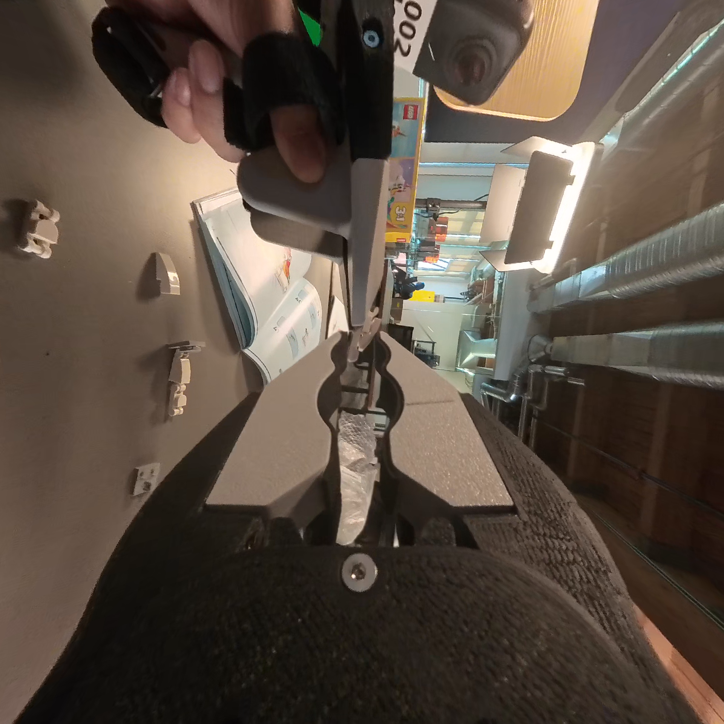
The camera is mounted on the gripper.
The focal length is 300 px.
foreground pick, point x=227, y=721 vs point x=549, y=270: Point x=227, y=721
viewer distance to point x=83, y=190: 14.1 cm
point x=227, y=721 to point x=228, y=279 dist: 25.8 cm
